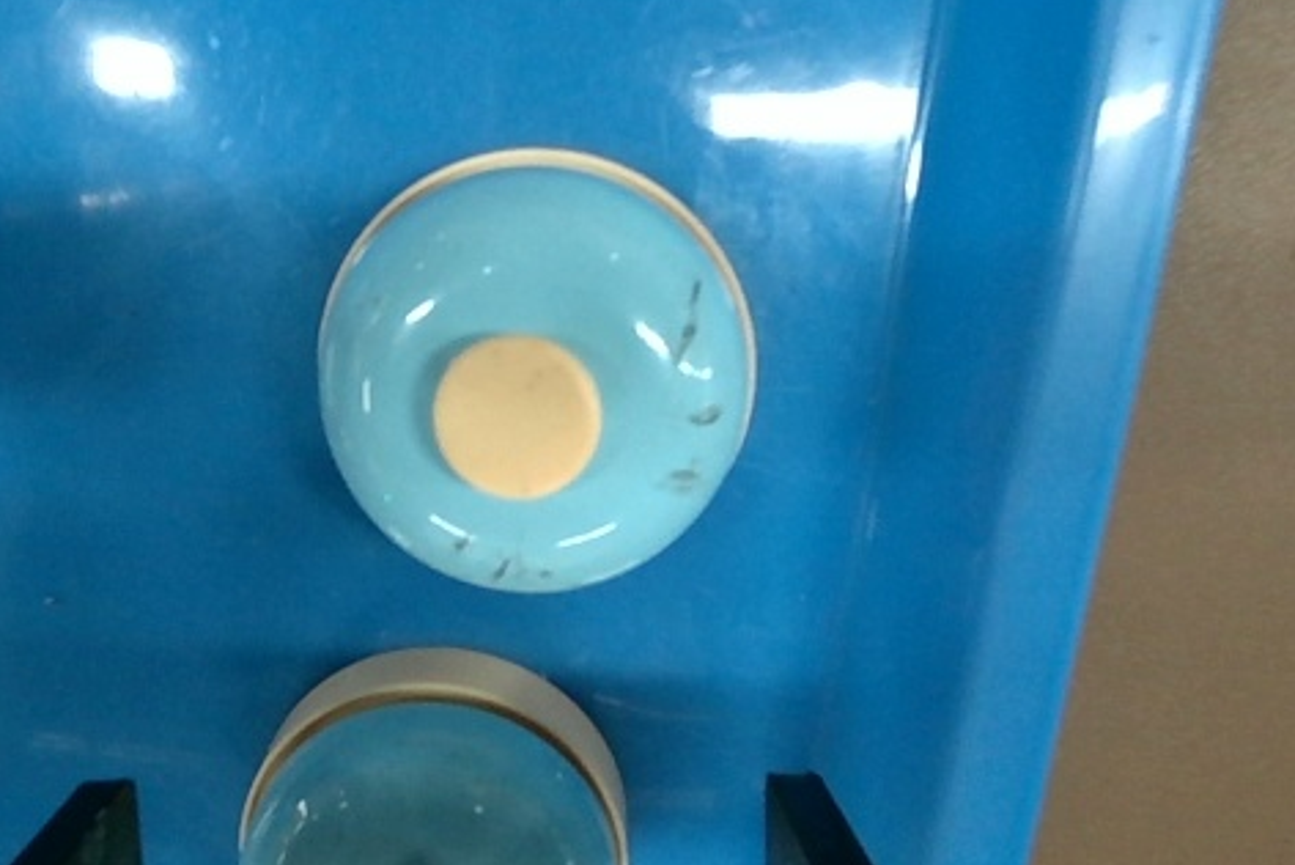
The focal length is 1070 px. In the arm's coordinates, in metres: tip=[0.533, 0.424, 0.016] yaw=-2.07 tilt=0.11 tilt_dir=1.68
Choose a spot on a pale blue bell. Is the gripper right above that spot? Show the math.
Pale blue bell: at (437, 858)
Spot straight below the gripper: (452, 794)
Gap right in the picture ~ 0.000 m
Gap up in the picture ~ -0.001 m
Picture right, in the arm's axes = (cos(yaw), sin(yaw)) = (cos(-2.07), sin(-2.07)) = (-0.479, -0.878)
Picture up, in the arm's axes = (-sin(yaw), cos(yaw)) = (0.878, -0.479)
Move = gap right * picture right + gap up * picture up = 0.000 * (-0.479, -0.878) + (-0.001) * (0.878, -0.479) = (-0.001, 0.000) m
Goal = tip + move = (0.533, 0.424) + (-0.001, 0.000) = (0.532, 0.424) m
Length of the move = sqrt((-0.001)**2 + 0.000**2) = 0.001 m
Lined up (within 0.02 m)? 0.001 < 0.02, so yes
